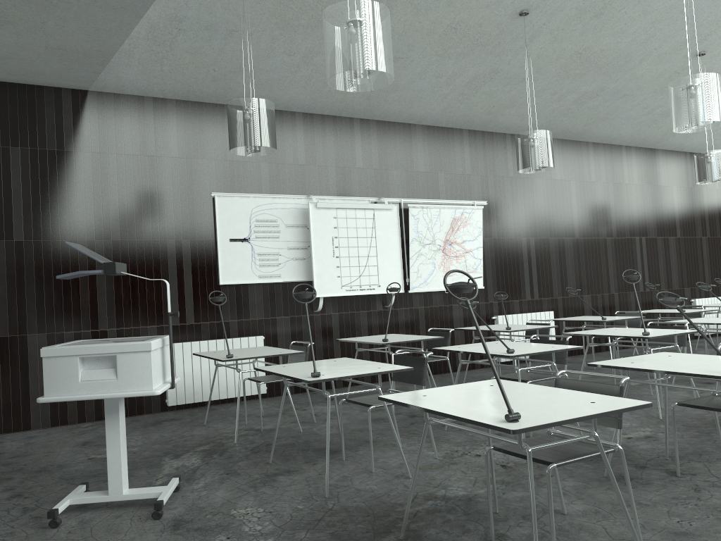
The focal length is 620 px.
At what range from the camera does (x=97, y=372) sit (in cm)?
325

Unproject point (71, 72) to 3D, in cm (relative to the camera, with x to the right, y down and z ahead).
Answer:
(-250, -171, 540)

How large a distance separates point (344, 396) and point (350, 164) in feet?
9.15

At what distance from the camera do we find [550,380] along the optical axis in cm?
707

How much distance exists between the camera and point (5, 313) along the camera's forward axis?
570cm

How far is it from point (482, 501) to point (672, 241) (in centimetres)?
871

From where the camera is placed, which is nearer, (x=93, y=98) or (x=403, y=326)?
(x=93, y=98)

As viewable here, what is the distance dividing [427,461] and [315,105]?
4.59 m

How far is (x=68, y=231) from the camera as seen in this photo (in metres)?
6.00

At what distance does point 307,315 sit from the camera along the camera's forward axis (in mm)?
3725

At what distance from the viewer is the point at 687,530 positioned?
2.78m

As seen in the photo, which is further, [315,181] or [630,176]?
[630,176]

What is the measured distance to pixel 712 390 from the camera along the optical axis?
3096 mm

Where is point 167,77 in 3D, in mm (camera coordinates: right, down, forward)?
(-1940, -1940, 6266)

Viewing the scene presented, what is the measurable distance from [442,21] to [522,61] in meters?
1.41

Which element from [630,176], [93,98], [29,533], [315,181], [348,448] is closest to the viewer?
[29,533]

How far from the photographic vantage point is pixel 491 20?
21.0 feet

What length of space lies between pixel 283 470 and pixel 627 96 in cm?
710

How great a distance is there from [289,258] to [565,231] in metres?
4.49

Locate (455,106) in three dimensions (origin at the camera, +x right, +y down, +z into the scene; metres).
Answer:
(1.21, -2.07, 7.91)

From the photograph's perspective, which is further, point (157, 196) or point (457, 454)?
point (157, 196)

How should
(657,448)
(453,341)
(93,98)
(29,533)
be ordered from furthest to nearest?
1. (453,341)
2. (93,98)
3. (657,448)
4. (29,533)

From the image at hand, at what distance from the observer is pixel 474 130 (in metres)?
8.60
